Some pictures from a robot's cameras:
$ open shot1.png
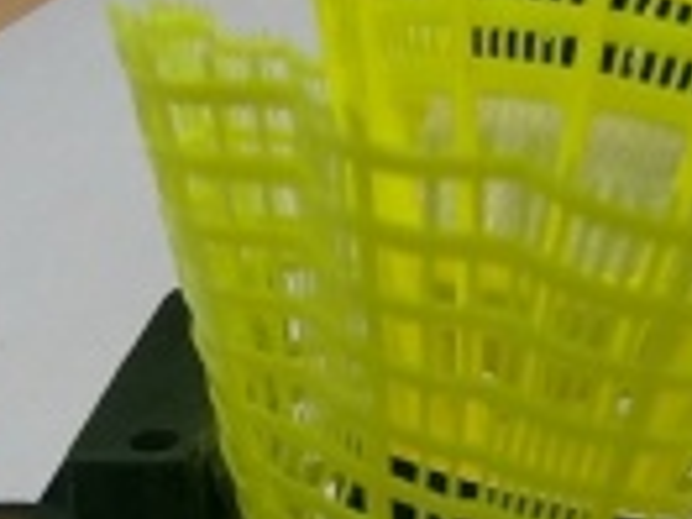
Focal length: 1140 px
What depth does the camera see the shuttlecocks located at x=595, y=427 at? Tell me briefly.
58 millimetres, roughly.

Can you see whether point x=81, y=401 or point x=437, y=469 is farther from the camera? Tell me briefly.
Point x=81, y=401, by depth.

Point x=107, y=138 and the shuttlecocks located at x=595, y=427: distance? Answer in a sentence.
That's roughly 327 millimetres.

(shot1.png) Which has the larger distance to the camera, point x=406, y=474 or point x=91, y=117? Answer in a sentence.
Point x=91, y=117 is further away.

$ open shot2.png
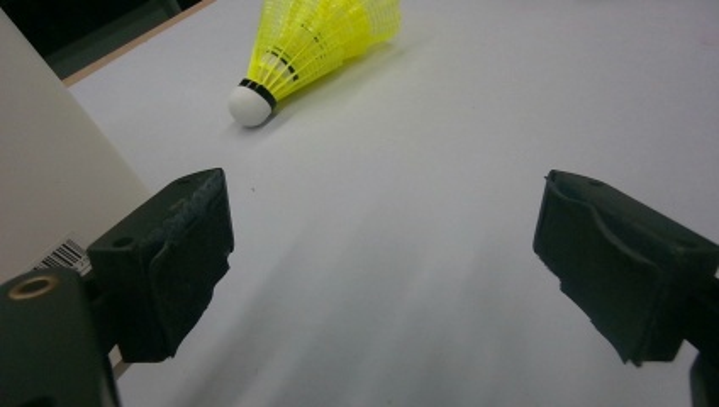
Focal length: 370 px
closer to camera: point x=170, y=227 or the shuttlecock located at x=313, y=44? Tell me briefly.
Point x=170, y=227, it seems.

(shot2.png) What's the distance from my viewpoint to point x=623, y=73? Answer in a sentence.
The depth is 210 millimetres.

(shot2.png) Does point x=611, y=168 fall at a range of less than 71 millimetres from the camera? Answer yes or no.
no

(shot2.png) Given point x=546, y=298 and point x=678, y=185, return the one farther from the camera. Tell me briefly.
Point x=678, y=185, I'd say.

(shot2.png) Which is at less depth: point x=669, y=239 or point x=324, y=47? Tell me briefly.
Point x=669, y=239, it seems.

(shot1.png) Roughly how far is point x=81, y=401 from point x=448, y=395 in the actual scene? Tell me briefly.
Roughly 213 millimetres in a straight line.

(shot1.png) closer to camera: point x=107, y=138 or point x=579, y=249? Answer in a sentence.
Point x=579, y=249 sits closer.

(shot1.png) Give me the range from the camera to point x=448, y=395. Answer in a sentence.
The camera is 59 millimetres from point x=448, y=395.

